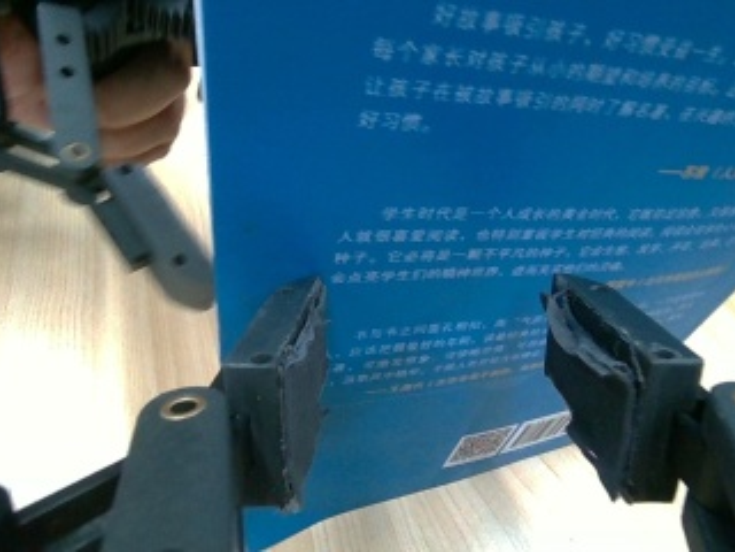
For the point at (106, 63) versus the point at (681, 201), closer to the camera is the point at (681, 201).
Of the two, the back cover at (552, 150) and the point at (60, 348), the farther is the point at (60, 348).
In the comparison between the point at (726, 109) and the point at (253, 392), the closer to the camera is the point at (253, 392).
